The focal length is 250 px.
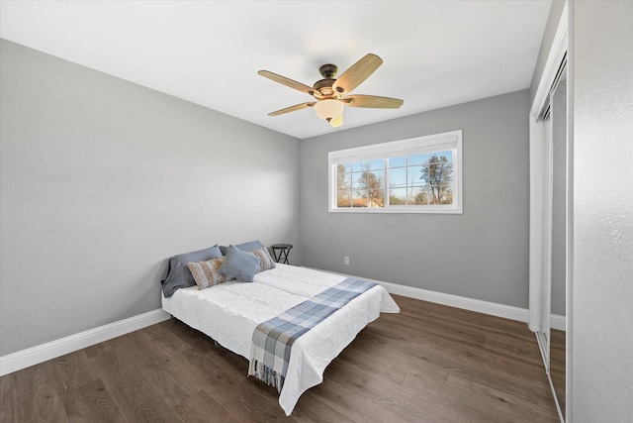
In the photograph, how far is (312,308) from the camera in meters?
2.17

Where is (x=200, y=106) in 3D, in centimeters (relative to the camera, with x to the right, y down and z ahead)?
(-151, -136, 325)

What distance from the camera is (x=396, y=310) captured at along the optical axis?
8.77ft

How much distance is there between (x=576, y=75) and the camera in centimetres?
105

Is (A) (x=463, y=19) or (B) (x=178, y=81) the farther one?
(B) (x=178, y=81)

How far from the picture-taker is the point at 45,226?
215 centimetres

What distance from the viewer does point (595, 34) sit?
84 centimetres

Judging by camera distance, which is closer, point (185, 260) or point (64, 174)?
point (64, 174)

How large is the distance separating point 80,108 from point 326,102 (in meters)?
2.30

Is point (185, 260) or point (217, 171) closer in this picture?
point (185, 260)

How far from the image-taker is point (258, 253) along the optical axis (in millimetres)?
3398

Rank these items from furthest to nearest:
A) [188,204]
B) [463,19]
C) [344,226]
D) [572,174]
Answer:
[344,226] > [188,204] > [463,19] > [572,174]

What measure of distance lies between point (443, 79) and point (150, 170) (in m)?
3.30

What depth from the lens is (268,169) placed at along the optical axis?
4.18 m

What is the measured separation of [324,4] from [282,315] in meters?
2.25

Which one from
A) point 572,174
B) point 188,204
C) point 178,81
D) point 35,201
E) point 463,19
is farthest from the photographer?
point 188,204

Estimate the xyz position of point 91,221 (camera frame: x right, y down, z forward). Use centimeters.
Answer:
(-216, 9, 240)

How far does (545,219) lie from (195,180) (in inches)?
150

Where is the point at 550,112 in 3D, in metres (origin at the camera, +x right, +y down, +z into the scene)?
(1.85, -0.78, 1.98)

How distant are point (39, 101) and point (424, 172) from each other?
13.6 feet

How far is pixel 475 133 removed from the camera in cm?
307

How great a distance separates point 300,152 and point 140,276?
10.5 feet

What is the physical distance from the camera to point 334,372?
1988mm
